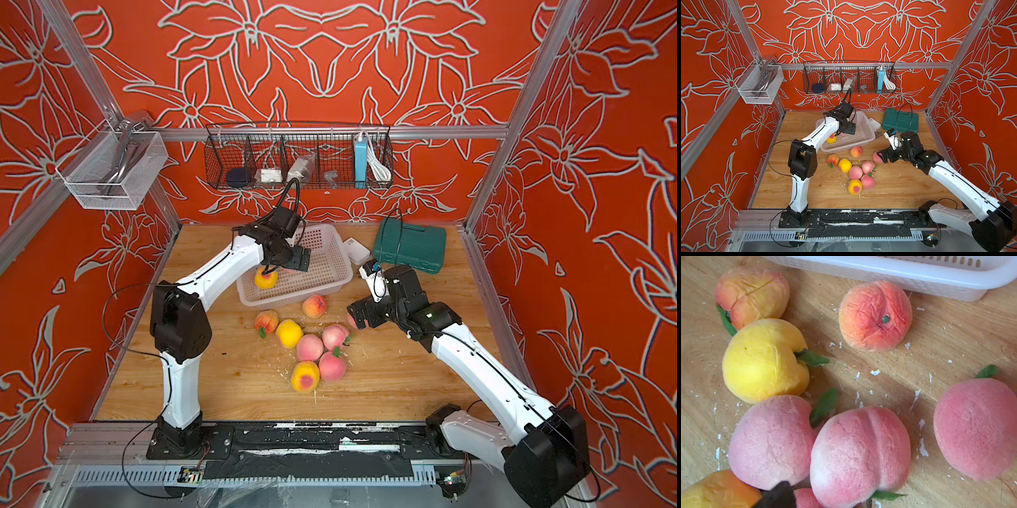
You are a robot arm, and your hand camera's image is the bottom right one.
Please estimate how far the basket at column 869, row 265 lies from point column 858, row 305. 4.5 cm
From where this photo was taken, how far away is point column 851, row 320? 26.2 cm
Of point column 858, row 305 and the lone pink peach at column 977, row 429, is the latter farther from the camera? no
